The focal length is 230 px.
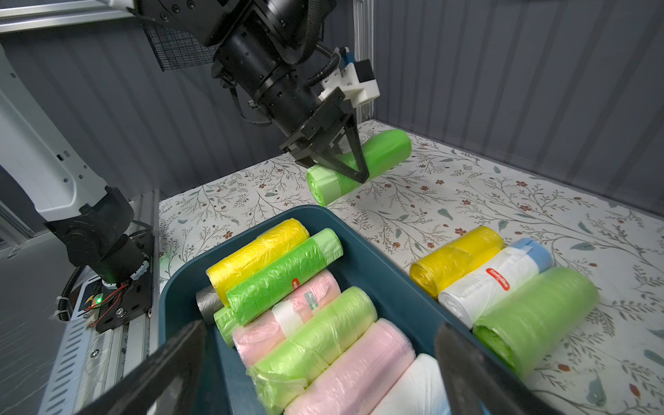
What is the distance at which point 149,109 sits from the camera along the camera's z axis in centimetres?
59.7

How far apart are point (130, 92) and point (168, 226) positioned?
328mm

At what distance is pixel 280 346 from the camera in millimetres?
237

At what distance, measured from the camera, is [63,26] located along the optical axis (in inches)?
18.58

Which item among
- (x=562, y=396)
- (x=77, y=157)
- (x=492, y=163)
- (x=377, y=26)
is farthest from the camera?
(x=377, y=26)

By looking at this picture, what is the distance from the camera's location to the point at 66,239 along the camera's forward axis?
0.315m

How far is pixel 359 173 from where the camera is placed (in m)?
0.286

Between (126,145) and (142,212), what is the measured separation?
0.572 ft

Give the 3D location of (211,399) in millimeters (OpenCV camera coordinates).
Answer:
(-117, 194, 247)

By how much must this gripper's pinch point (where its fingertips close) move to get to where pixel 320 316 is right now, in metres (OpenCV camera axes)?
(-0.002, 0.065, 0.162)

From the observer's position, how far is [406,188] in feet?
1.654

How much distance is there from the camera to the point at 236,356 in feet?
0.930

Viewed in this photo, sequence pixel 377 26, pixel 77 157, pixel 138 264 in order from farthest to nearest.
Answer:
pixel 377 26, pixel 138 264, pixel 77 157

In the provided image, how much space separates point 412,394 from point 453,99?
62.6 cm

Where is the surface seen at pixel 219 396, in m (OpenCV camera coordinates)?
(-0.111, 0.195, 0.253)

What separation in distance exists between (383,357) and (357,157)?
0.199 meters

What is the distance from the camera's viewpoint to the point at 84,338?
0.331 meters

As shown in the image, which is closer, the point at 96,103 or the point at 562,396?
the point at 562,396

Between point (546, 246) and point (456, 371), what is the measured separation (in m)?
0.387

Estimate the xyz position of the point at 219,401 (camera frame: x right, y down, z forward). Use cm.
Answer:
(-10.9, 19.7, 24.9)

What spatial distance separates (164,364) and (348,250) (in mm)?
277

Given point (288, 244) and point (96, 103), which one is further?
point (96, 103)

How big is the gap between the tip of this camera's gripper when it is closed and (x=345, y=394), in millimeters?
153

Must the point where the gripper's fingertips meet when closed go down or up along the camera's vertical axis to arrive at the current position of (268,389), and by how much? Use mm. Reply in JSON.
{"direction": "down", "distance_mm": 103}

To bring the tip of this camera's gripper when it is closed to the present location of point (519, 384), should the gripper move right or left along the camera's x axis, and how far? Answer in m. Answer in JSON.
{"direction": "right", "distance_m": 0.054}

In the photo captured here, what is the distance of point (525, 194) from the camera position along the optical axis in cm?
43.4

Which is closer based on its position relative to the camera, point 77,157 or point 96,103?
point 77,157
